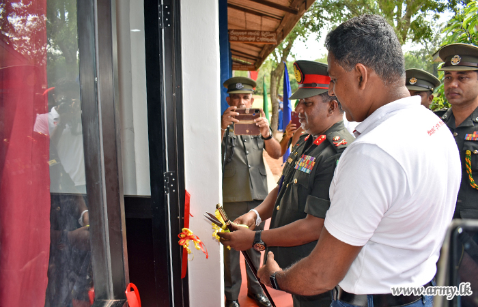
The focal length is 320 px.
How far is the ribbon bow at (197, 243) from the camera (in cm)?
192.9
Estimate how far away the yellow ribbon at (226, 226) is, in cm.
185.5
